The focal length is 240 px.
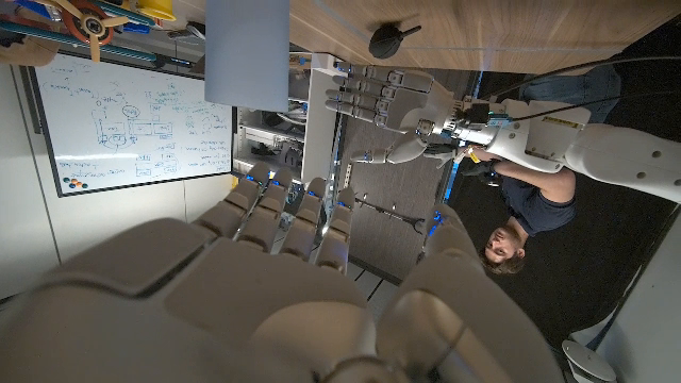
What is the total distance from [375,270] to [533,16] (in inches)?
85.46

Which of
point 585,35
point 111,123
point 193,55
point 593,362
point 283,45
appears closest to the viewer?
point 283,45

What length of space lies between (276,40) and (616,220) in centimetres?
198.7

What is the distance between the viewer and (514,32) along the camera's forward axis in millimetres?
402

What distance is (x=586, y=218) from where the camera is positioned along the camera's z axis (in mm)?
1393

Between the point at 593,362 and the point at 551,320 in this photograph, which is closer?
the point at 593,362

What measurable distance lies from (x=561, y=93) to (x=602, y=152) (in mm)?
884

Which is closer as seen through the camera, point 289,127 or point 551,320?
point 551,320

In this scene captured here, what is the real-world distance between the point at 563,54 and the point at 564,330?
1.898 metres

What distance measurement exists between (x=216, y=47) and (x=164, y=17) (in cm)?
59.7

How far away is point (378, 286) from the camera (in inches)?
85.34

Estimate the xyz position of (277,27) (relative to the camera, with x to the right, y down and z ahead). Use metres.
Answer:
(-0.054, -0.146, 0.219)

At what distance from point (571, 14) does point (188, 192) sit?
262.5 cm

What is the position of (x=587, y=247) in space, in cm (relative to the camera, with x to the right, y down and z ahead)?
(151.5, 27.8, 141.9)

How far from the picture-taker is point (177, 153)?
1874 millimetres

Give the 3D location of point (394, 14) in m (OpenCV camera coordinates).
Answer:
(0.100, -0.290, 0.404)

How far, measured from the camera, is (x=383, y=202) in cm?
209.9

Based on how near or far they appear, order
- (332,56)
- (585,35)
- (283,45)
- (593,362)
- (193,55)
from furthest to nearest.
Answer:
(193,55)
(593,362)
(332,56)
(585,35)
(283,45)

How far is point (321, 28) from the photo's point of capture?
0.538 m

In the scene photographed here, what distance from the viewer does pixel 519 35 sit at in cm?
41.1

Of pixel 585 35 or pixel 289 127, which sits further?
pixel 289 127

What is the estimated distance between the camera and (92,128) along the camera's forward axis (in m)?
1.475

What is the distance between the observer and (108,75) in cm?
145.3
